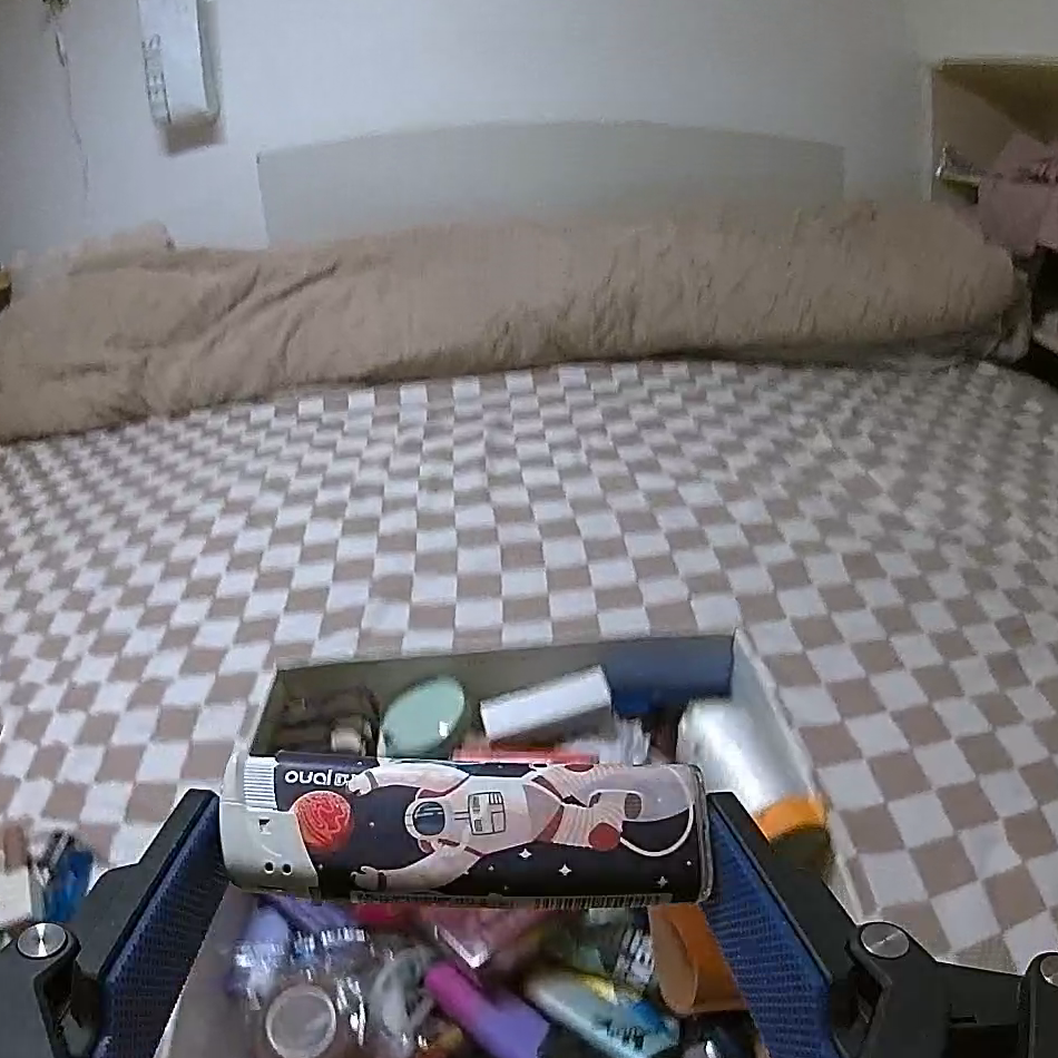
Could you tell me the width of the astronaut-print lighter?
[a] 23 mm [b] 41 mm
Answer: a
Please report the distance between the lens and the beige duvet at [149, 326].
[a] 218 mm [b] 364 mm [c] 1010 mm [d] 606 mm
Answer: c
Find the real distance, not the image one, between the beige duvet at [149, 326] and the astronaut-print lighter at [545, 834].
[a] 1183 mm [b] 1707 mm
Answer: a
